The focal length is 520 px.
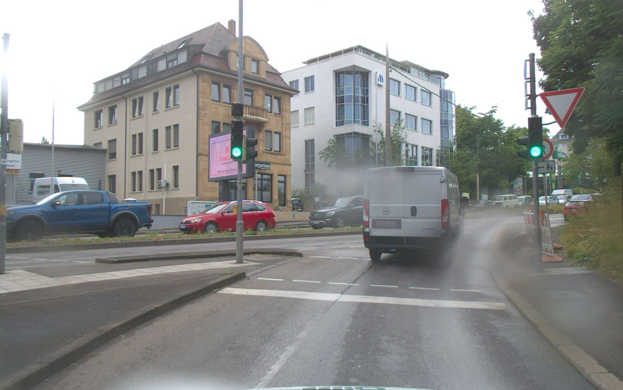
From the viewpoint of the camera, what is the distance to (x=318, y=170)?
190 feet

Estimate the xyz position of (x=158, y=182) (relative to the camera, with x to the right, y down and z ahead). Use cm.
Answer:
(-1368, -78, 4518)

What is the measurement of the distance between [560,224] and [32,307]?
516 inches

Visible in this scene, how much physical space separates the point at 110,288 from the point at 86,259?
522 centimetres

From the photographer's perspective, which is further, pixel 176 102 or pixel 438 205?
pixel 176 102

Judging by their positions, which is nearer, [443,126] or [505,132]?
[443,126]

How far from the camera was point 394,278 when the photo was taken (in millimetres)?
9833

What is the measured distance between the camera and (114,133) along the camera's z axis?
50570mm

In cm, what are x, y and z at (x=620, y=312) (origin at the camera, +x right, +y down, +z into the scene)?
(385, 145, 664)

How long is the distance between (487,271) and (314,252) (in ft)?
15.7

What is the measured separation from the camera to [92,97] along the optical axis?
55031 mm

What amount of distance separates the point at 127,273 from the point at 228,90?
1478 inches

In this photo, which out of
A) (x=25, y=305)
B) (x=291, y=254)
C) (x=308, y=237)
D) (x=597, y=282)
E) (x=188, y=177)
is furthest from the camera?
(x=188, y=177)

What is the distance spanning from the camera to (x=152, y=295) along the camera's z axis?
7080mm

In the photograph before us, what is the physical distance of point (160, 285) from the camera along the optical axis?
25.9ft

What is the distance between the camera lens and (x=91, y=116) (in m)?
53.9

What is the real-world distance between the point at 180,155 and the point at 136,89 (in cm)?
878

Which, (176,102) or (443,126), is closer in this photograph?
(176,102)

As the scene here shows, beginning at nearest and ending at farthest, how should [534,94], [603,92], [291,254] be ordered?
[534,94] < [291,254] < [603,92]

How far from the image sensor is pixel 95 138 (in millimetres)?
53238

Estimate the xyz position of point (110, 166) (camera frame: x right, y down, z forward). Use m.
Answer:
(-19.95, -2.29, 50.78)

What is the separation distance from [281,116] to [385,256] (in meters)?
37.1

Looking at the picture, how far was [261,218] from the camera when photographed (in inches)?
941
